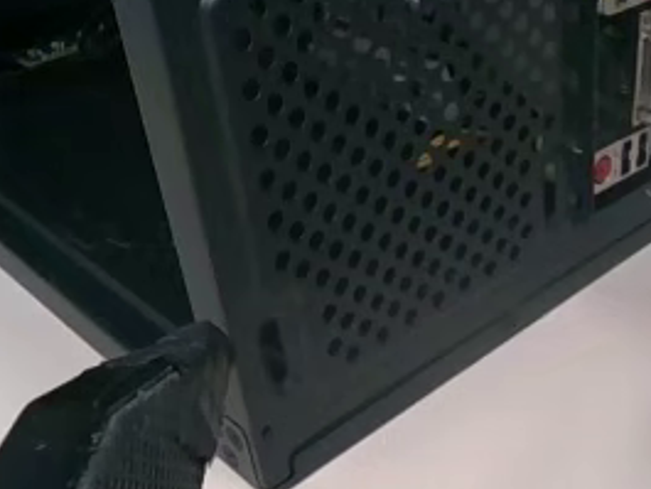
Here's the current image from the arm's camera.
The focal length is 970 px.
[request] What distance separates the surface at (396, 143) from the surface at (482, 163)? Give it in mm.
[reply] 36 millimeters
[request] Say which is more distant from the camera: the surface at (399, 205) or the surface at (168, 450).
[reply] the surface at (399, 205)
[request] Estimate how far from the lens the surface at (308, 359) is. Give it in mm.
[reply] 249 millimeters
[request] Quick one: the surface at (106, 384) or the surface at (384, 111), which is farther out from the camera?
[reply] the surface at (384, 111)
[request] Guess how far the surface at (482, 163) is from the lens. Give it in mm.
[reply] 266 millimeters
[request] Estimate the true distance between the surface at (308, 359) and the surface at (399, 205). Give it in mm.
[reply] 46 millimeters
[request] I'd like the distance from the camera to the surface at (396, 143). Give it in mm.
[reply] 242 millimeters
